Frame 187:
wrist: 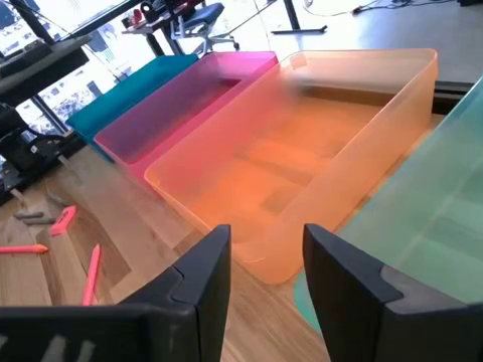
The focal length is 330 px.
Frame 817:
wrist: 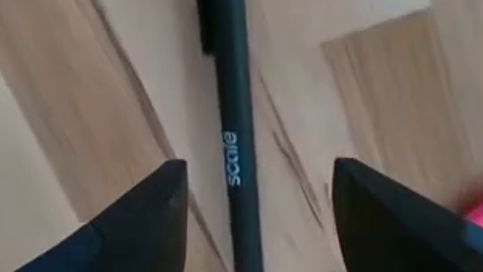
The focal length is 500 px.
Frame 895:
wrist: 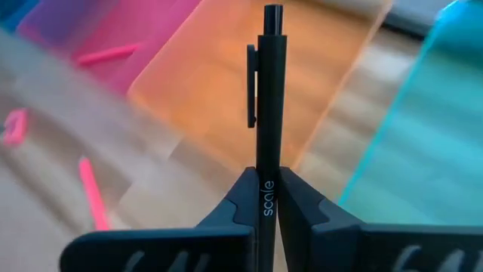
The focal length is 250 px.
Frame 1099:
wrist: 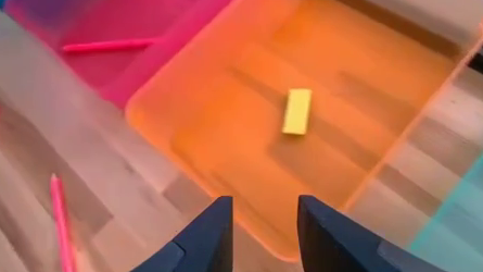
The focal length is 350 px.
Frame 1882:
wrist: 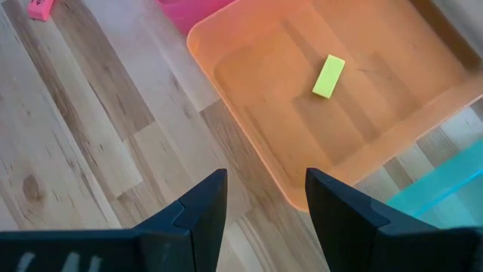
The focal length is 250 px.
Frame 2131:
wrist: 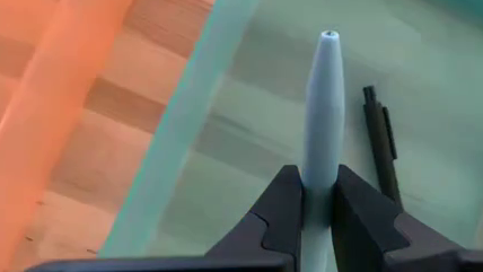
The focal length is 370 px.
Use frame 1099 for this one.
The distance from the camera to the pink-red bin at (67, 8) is 42.7cm.
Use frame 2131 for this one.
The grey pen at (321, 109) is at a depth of 8.6cm.
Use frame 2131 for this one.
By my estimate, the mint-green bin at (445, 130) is 20.2cm from the camera.
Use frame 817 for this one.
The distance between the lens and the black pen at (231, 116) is 15.1cm.
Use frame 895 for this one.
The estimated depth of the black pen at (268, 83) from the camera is 8.7cm.
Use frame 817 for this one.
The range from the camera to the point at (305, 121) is 15.6cm.
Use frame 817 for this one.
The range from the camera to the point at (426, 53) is 14.4cm.
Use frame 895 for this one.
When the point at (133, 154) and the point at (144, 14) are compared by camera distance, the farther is the point at (144, 14).
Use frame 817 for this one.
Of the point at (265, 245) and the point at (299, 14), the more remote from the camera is the point at (265, 245).
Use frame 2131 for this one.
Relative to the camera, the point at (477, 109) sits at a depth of 20.3cm.
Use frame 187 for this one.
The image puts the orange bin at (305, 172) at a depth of 34.4cm.
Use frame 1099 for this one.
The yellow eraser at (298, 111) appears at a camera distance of 32.6cm.
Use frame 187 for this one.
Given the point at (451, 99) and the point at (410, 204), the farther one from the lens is the point at (451, 99).
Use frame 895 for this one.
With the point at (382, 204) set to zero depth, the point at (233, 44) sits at 9.3cm.
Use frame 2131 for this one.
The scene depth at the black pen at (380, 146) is 19.4cm.
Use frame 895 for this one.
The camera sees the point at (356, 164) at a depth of 25.8cm.
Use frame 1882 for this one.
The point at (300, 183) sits 25.8cm from the camera.
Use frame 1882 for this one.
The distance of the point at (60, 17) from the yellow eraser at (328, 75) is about 32.4cm.
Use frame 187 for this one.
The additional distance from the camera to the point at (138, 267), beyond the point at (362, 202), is 5.3cm.
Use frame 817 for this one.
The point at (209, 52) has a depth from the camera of 14.9cm.
